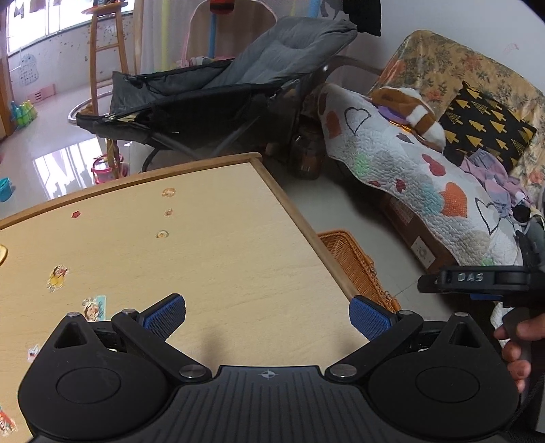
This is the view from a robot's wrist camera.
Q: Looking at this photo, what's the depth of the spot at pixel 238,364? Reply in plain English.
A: The spot at pixel 238,364 sits 18.6 cm from the camera.
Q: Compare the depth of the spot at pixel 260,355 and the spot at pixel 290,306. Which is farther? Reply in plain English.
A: Between the spot at pixel 260,355 and the spot at pixel 290,306, the object deeper in the scene is the spot at pixel 290,306.
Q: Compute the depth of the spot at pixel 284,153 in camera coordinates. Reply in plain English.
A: The camera depth at the spot at pixel 284,153 is 122.7 cm.
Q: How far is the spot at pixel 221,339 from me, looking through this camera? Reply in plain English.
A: The z-distance from the camera to the spot at pixel 221,339 is 19.9 cm.
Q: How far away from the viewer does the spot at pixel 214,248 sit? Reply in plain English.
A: The picture puts the spot at pixel 214,248 at a depth of 26.4 cm.
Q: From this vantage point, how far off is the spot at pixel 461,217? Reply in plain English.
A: Relative to the camera, the spot at pixel 461,217 sits at a depth of 55.8 cm.
